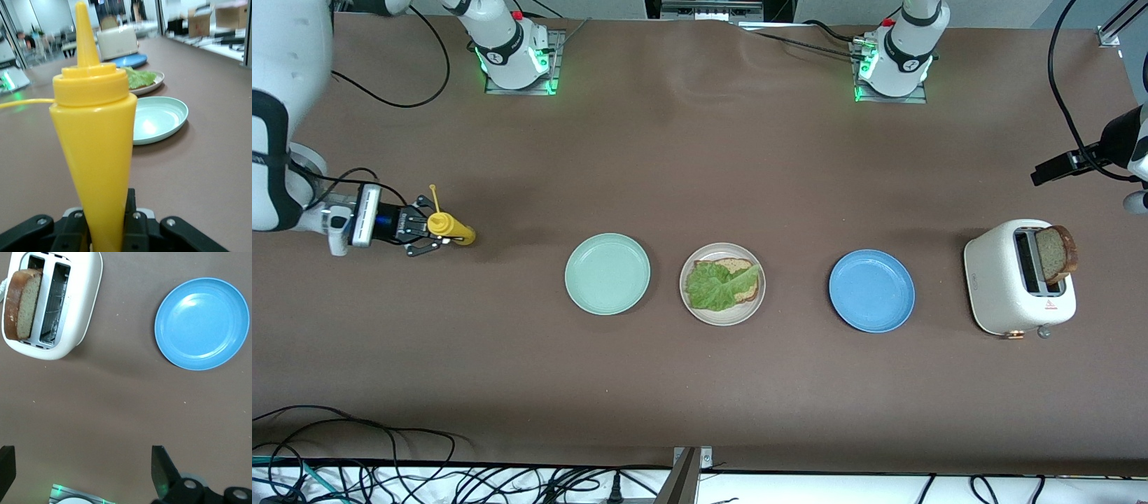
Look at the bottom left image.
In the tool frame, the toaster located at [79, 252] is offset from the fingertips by 0.8 inches to the left, 8.3 inches up and 7.9 inches forward.
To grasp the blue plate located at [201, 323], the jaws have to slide right.
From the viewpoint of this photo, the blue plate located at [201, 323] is 20.0 inches away.
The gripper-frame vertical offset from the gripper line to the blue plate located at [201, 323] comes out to 4.7 inches up.
